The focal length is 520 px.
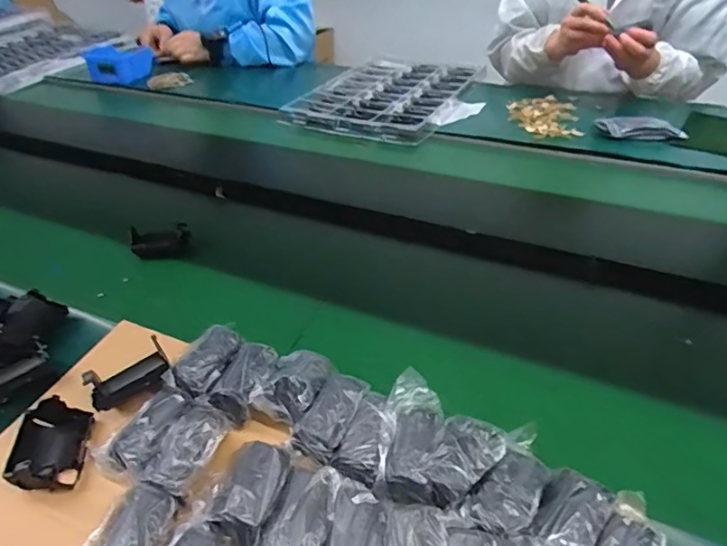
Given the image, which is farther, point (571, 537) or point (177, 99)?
point (177, 99)

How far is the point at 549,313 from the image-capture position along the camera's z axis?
0.71m

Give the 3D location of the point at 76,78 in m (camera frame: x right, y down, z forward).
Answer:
(-0.731, -0.495, 1.284)

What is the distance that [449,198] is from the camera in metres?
1.03

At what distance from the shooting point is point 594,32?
1.03 metres

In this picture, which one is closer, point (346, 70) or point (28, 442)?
point (28, 442)

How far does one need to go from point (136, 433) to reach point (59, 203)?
0.80 m

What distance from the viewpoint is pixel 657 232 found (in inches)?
36.26

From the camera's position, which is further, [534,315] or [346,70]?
[346,70]

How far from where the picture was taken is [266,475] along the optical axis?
38.4 cm

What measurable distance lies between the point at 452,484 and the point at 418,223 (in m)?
0.43

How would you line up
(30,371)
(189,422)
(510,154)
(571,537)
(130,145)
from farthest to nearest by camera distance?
(130,145) > (510,154) > (30,371) > (189,422) > (571,537)

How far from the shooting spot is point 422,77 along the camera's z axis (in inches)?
49.66

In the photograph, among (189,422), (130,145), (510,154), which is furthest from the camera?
(130,145)

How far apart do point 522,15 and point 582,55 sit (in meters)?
0.18

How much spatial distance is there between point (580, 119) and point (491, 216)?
0.26 m

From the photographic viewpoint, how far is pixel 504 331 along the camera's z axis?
732 mm

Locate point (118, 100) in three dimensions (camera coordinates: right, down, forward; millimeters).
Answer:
(-589, -414, 1218)

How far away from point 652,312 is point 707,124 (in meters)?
0.56

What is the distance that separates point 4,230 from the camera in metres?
0.78

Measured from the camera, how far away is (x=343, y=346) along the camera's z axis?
0.57 m

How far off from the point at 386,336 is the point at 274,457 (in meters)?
0.21

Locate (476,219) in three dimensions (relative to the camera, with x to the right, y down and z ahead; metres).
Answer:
(0.225, -0.107, 1.049)
